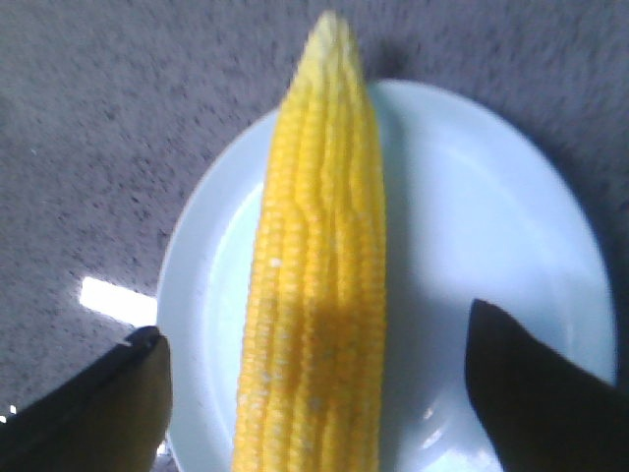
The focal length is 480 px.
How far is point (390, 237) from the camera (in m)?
0.19
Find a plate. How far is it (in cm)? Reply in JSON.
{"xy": [487, 225], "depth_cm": 16.7}
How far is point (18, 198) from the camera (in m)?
0.34
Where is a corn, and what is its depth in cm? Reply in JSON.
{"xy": [313, 346], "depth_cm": 14.2}
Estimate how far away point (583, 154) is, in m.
0.16
